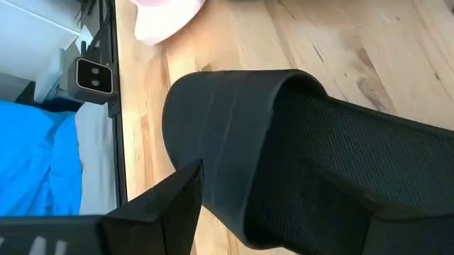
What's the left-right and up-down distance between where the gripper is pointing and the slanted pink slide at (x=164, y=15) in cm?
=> left 8.3, up 8.3
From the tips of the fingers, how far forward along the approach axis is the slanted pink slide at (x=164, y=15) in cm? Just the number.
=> 17.8
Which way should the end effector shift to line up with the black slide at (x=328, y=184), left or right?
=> right
